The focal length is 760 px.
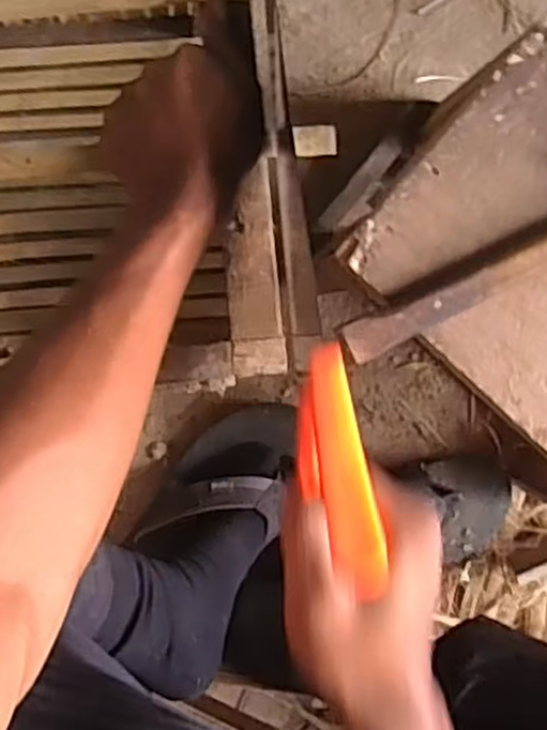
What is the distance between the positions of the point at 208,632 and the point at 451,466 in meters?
0.291

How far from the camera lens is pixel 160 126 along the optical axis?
0.414m

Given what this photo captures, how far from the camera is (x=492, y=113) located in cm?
52.7

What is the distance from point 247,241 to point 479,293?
163 millimetres

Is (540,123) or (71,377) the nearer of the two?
(71,377)

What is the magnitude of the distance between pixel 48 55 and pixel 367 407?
44.1 cm

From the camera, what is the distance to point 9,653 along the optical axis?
24.5 centimetres

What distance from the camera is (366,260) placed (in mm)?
520

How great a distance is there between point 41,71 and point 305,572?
54.1 centimetres

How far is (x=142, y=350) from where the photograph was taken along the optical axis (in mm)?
346

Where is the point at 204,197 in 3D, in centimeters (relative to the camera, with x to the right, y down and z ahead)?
(-3.7, -8.9, 39.9)

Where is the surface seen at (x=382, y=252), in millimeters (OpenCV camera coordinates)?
(73, -77, 520)

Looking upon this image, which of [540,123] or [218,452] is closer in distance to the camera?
[540,123]

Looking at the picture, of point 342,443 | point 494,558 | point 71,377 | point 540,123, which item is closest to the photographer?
point 71,377

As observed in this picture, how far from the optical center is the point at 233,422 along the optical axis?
0.728 m

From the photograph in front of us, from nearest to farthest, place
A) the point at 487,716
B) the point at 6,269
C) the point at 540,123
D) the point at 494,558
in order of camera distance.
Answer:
1. the point at 540,123
2. the point at 487,716
3. the point at 6,269
4. the point at 494,558

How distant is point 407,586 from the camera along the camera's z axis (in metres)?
0.328

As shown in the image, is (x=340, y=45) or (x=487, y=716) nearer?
(x=487, y=716)

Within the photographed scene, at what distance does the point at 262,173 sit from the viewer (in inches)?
18.33

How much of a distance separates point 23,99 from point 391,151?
1.101 ft

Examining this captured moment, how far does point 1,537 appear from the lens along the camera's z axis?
0.868ft

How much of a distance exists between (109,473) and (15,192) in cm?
43.2

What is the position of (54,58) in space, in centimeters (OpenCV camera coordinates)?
(-19.8, -27.6, 66.3)
